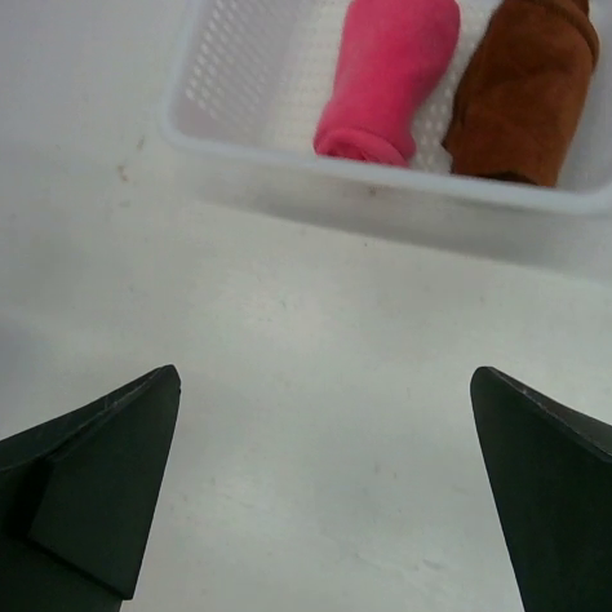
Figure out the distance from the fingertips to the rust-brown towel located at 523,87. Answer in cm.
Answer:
30.7 centimetres
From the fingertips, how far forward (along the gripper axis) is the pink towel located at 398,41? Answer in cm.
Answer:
32.5 centimetres
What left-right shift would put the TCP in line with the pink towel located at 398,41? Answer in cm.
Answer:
5.3 centimetres right
